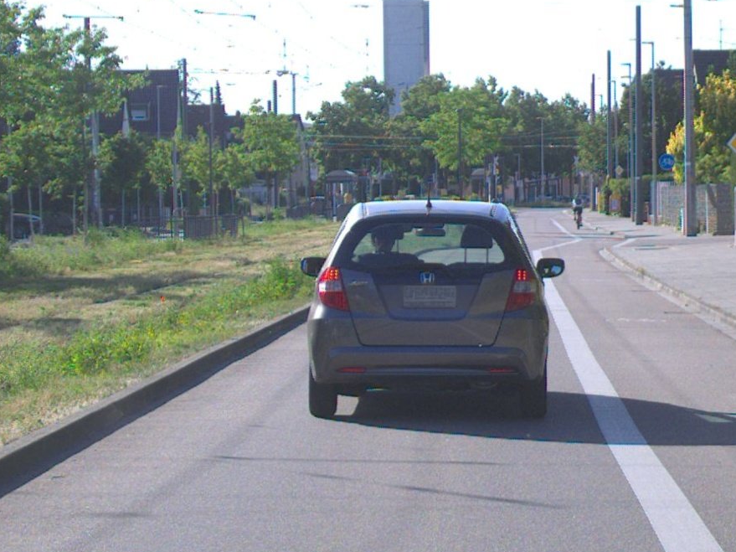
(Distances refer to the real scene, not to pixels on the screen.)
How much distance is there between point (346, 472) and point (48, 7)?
1903 inches

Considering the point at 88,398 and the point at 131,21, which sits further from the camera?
the point at 131,21

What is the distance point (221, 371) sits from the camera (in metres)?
24.1

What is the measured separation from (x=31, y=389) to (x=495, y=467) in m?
5.32

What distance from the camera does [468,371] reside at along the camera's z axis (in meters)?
18.8

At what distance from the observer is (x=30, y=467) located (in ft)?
50.0

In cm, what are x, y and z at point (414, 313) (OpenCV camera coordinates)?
(30, 24, 1889)

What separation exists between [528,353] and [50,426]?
346 centimetres

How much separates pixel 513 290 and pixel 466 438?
4.80 feet

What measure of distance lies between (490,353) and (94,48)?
57674 mm

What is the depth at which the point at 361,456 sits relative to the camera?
54.2 ft

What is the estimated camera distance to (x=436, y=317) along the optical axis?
18.8 meters

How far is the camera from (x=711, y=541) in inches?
495

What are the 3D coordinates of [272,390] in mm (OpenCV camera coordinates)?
(-727, 867, 21970)

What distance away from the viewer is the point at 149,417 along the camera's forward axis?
19.2 meters

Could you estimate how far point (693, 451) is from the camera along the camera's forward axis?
17020 millimetres

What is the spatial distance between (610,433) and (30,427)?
3.81 meters

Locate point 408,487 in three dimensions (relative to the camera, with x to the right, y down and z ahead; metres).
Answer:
(0.21, 1.09, 14.94)

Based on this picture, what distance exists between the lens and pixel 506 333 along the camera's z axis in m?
18.9
